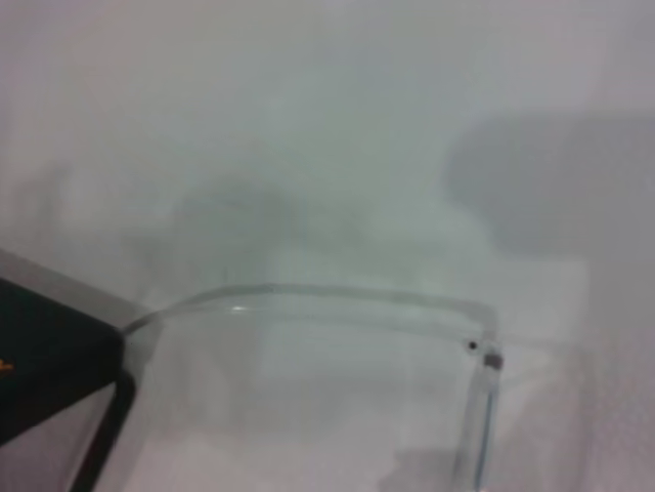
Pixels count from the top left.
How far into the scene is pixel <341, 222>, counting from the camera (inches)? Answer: ~9.8 inches
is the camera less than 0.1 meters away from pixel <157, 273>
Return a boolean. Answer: False
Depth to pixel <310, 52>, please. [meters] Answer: ~0.273 meters
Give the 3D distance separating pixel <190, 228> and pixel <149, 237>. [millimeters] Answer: ~18 millimeters
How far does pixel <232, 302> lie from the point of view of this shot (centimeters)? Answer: ~24.9 centimeters
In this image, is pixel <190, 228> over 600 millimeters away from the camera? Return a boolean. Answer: False
